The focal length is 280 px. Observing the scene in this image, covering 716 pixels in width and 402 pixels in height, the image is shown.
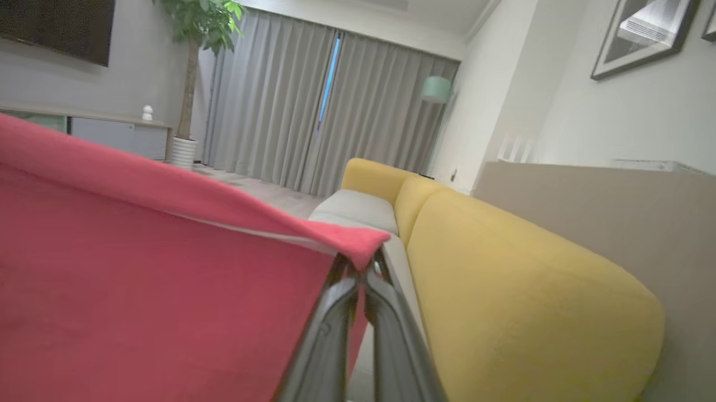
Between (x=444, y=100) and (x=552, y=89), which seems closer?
(x=552, y=89)

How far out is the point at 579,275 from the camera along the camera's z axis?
18.41 inches

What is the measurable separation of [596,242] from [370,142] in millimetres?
3027

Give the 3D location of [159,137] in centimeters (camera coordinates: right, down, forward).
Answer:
(-182.3, -79.0, 248.7)

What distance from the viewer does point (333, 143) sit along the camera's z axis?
11.609ft

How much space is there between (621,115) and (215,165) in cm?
396.9

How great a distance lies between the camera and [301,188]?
368.1 centimetres

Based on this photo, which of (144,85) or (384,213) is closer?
(384,213)

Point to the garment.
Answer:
[168, 290]

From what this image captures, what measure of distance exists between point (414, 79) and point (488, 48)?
1.23 metres

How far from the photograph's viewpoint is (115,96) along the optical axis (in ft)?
7.63

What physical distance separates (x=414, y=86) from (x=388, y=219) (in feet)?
7.31

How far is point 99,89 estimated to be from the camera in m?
2.17

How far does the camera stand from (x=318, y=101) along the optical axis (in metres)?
3.44

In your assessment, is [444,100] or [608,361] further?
[444,100]

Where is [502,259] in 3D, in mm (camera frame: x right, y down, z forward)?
(303, 77, 580)

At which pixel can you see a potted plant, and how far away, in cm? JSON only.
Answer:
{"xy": [196, 34], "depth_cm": 272.5}

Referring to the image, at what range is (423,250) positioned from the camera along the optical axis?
117.8 centimetres

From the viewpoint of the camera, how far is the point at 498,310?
1.705 ft
